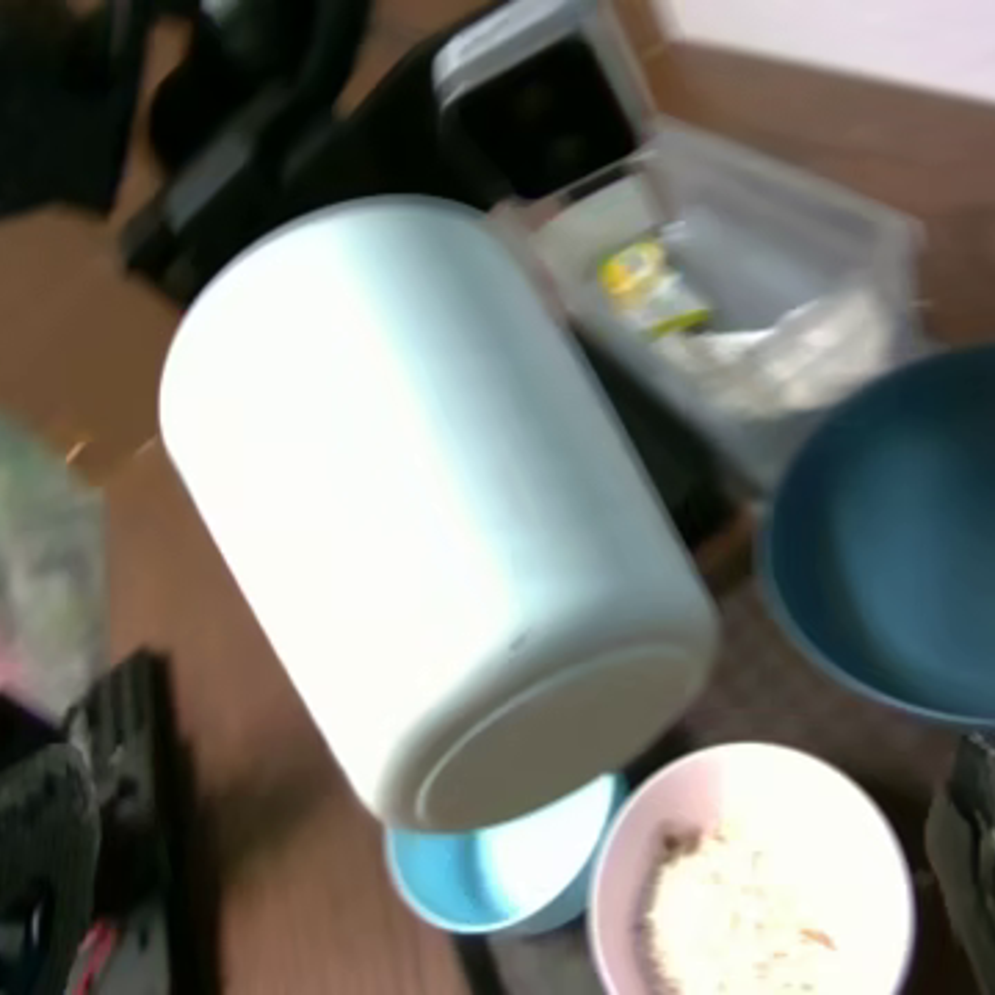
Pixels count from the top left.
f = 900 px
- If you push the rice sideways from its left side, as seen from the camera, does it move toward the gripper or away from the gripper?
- Away from the gripper.
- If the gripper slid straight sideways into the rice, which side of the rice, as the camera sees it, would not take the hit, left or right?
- Right.
